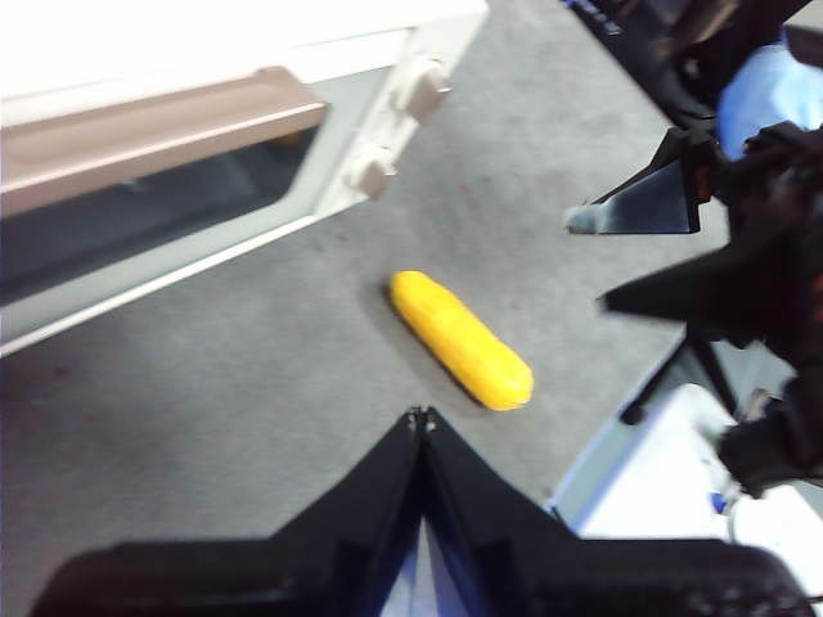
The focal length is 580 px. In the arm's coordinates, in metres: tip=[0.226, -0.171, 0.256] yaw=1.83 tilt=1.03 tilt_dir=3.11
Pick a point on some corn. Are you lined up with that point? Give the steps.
Corn: pixel (462, 337)
Spot straight below the gripper: (224, 611)
Offset right in the picture ≈ 0.132 m
Offset up in the picture ≈ 0.181 m
Picture right, in the arm's axes = (cos(yaw), sin(yaw)) = (cos(1.83), sin(1.83)) = (-0.256, 0.967)
Picture up, in the arm's axes = (-sin(yaw), cos(yaw)) = (-0.967, -0.256)
Move = offset right * picture right + offset up * picture up = 0.132 * (-0.256, 0.967) + 0.181 * (-0.967, -0.256) = (-0.209, 0.081) m
Goal = tip + move = (0.226, -0.171) + (-0.209, 0.081) = (0.017, -0.090) m
Distance to move = sqrt((-0.209)^2 + 0.081^2) = 0.224 m
Lined up (within 0.02 m)? 0.224 >= 0.02, so no
